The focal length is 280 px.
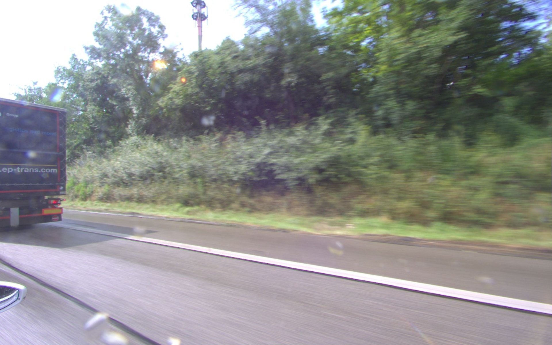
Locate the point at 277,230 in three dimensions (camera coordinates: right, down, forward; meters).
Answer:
(0.05, 1.74, 9.69)

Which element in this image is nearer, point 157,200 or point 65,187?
point 65,187

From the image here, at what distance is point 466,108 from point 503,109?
4.79 feet

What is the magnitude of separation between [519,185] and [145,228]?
1211cm

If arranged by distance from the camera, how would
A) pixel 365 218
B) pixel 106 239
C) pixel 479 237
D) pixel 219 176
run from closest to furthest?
1. pixel 106 239
2. pixel 479 237
3. pixel 365 218
4. pixel 219 176

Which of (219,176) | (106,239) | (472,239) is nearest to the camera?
(472,239)

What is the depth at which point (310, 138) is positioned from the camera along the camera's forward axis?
15.4 metres

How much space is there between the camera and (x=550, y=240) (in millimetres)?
7489

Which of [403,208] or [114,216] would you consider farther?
[114,216]

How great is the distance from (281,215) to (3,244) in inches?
343

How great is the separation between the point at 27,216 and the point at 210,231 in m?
5.75

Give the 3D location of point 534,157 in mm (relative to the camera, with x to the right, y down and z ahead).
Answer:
(7537, -571, 8246)

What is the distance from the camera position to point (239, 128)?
66.1ft

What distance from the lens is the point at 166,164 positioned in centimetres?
1871

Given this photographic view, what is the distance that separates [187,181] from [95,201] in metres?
9.14

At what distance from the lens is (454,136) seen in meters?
12.1

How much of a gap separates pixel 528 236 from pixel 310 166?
23.4 ft

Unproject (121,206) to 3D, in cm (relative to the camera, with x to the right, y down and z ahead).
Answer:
(-991, 178, 1805)

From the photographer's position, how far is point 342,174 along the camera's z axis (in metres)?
11.8

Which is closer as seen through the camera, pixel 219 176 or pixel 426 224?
pixel 426 224

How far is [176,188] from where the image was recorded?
16.4 m

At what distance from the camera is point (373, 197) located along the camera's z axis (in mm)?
10830

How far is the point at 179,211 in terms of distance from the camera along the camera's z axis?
15.0 m
